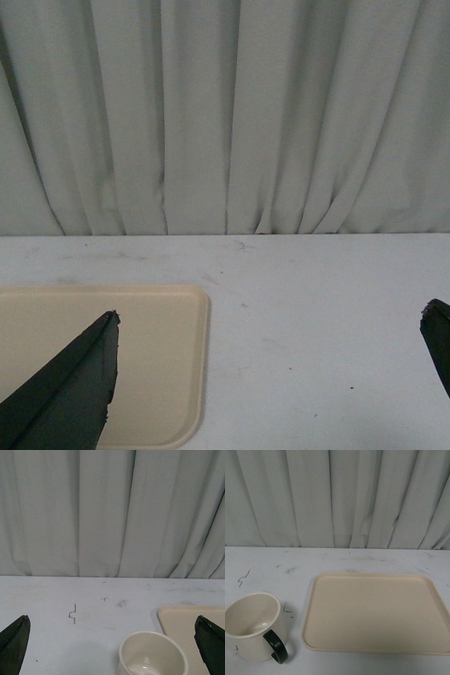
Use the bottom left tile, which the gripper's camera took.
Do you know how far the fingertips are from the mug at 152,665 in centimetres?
31.9 cm away.

